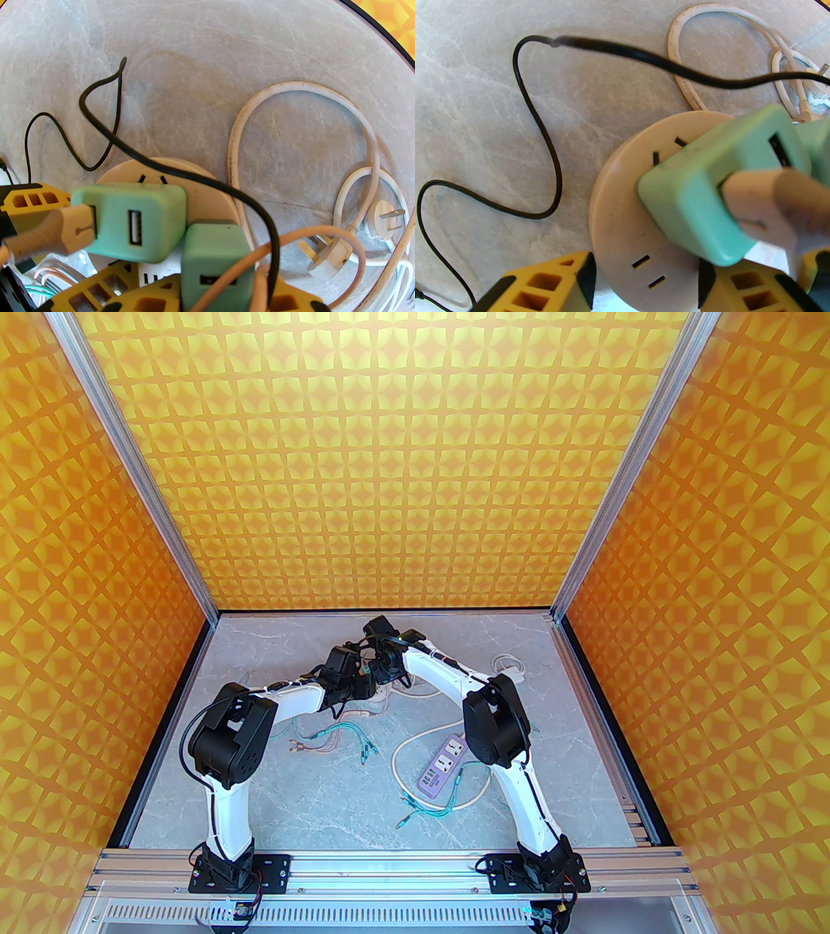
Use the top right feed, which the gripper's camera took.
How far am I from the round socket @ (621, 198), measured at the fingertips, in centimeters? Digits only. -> 2.5
